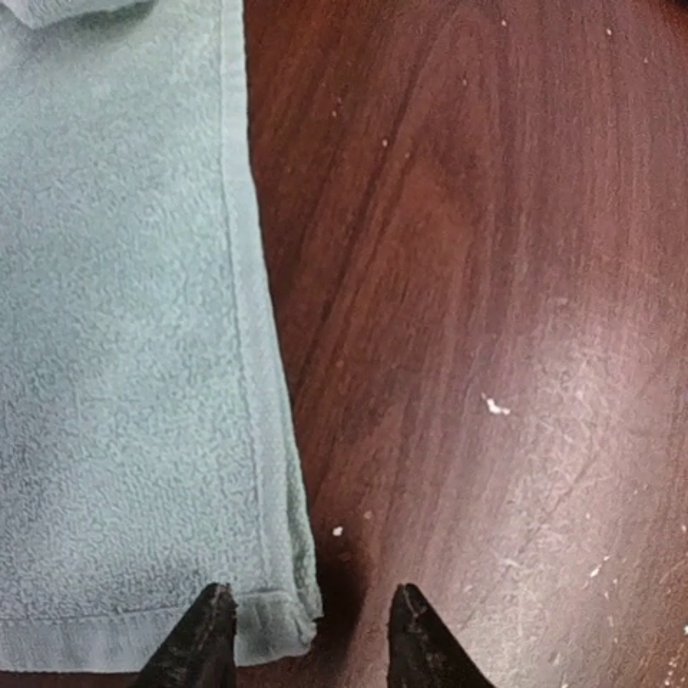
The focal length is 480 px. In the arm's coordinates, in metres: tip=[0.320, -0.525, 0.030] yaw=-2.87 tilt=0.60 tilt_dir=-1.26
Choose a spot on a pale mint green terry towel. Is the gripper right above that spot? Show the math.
Pale mint green terry towel: at (86, 462)
Going straight down, the gripper lands at: (311, 592)
Error right in the picture ≈ -0.055 m
Error up in the picture ≈ 0.030 m
Picture right, in the arm's axes = (cos(yaw), sin(yaw)) = (cos(-2.87), sin(-2.87)) = (-0.963, -0.268)
Picture up, in the arm's axes = (-sin(yaw), cos(yaw)) = (0.268, -0.963)
Move = error right · picture right + error up · picture up = -0.055 · (-0.963, -0.268) + 0.030 · (0.268, -0.963) = (0.061, -0.014) m
Target = tip + move = (0.320, -0.525) + (0.061, -0.014) = (0.381, -0.539) m
Length of the move = √(0.061² + (-0.014)²) = 0.063 m
Lined up (within 0.02 m)? 0.063 ≥ 0.02, so no
